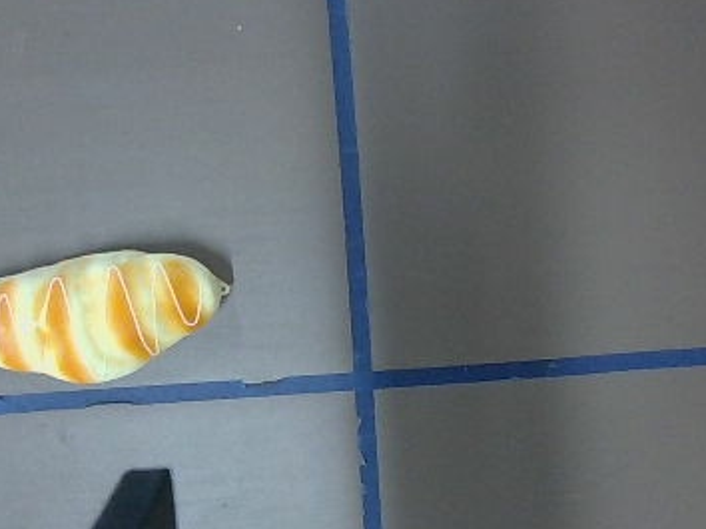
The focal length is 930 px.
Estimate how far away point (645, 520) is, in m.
0.510
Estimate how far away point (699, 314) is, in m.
0.493
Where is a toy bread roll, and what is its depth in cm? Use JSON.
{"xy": [86, 318], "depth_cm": 44.5}
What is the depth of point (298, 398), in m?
0.492
